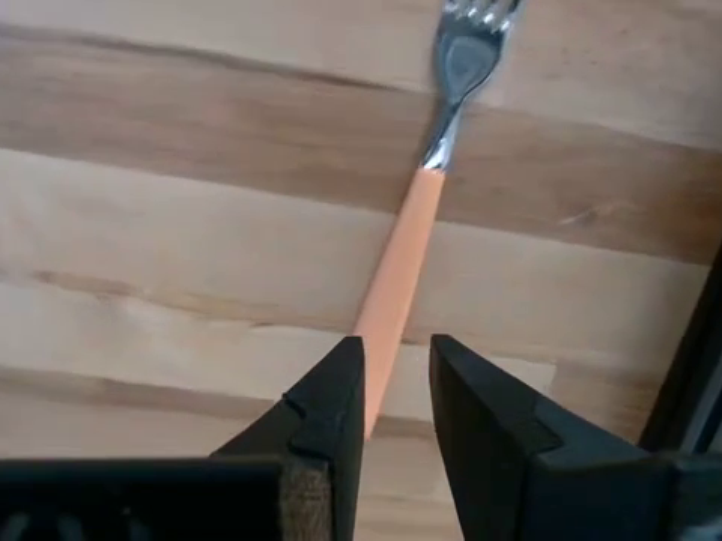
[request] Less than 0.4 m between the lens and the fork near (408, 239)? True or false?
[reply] true
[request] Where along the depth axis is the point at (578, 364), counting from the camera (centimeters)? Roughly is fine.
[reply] 22 cm
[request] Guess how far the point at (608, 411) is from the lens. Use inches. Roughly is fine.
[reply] 9 in
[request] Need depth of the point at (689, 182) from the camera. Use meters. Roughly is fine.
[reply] 0.19 m
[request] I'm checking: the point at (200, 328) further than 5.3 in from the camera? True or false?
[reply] true
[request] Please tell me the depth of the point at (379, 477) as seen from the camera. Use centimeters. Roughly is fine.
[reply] 23 cm
